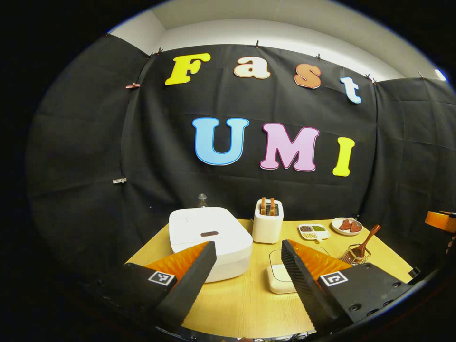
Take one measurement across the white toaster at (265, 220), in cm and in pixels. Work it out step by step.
True size ≈ 12.0 cm
Edge pixels: (253, 219), (282, 222)
Size in the image = sqrt((282 - 253)^2 + (222 - 219)^2) = 29 px
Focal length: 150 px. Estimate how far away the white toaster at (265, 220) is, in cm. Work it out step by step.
Distance from the camera = focal length * true size / size in the image = 150 * 12.0 / 29 = 62.1 cm
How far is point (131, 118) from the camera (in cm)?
73.8
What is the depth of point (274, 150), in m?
0.857
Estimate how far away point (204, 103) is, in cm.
79.5
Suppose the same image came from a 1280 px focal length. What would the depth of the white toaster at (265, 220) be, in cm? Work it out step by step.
Distance from the camera = focal length * true size / size in the image = 1280 * 12.0 / 29 = 529.7 cm
